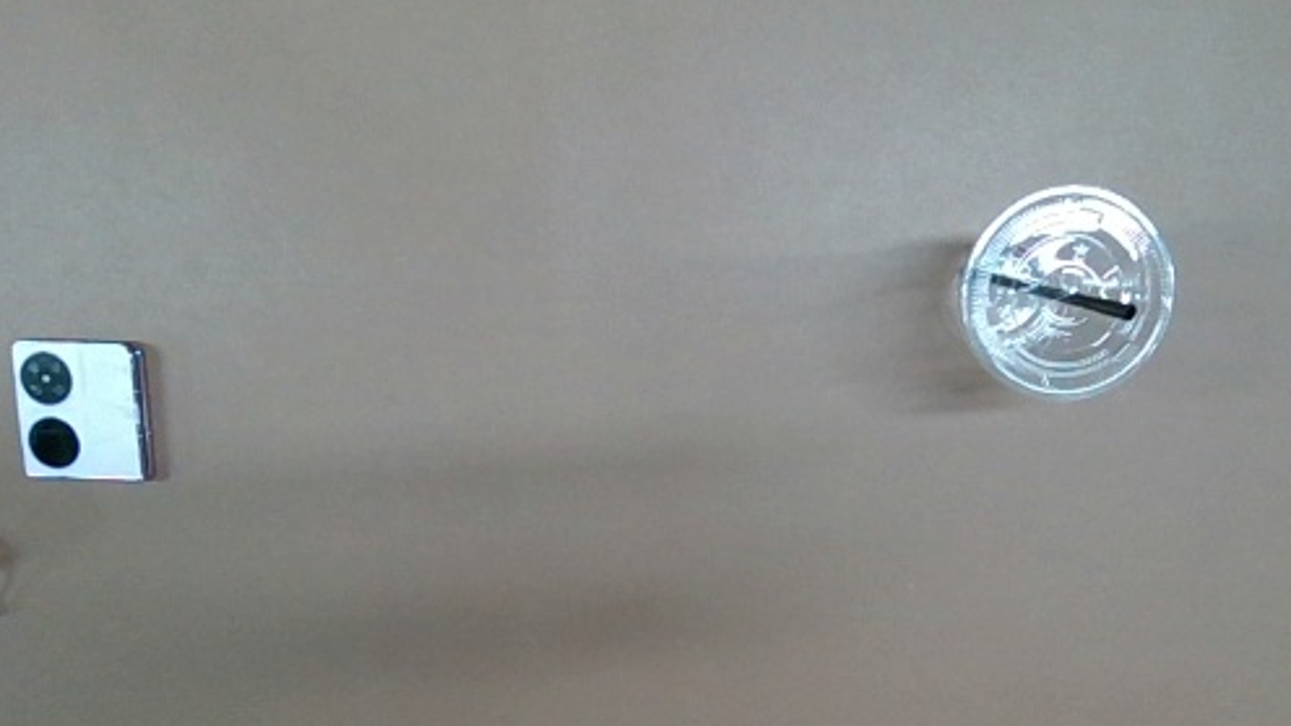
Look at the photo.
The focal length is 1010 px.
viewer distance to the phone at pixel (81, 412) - 61.0 centimetres
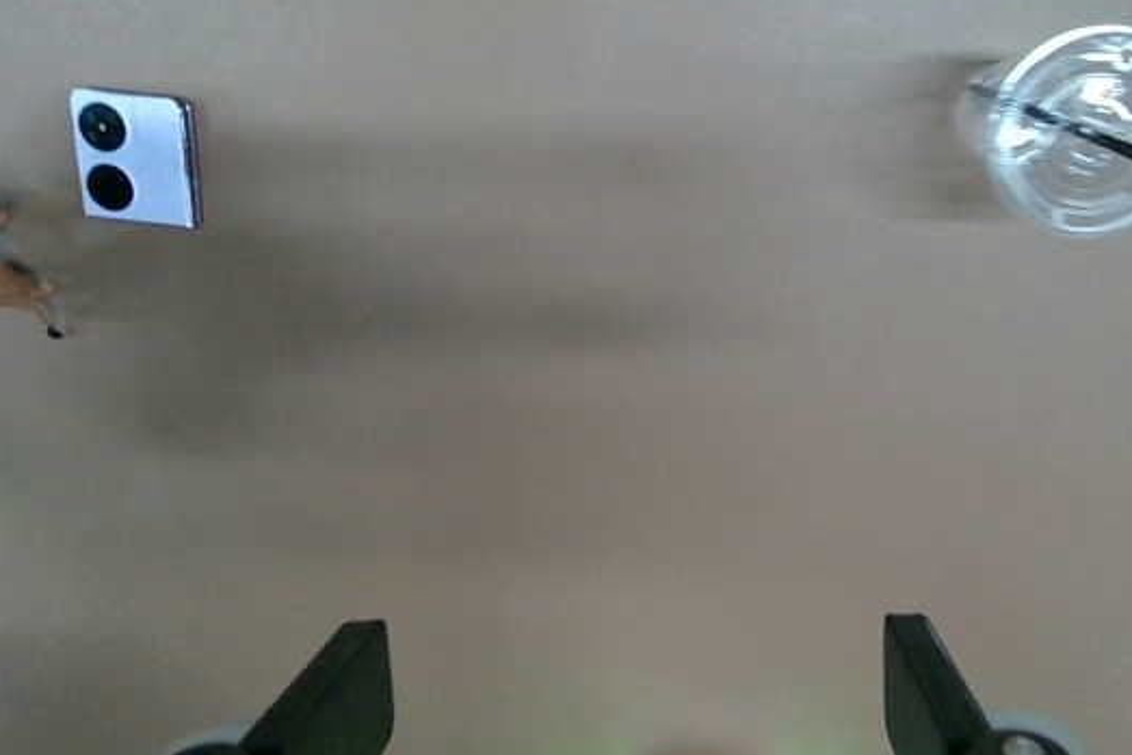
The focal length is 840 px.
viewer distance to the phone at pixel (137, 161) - 54.5 centimetres
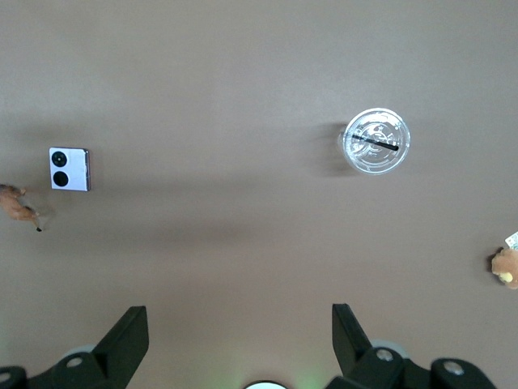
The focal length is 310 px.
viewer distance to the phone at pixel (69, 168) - 62.1 centimetres
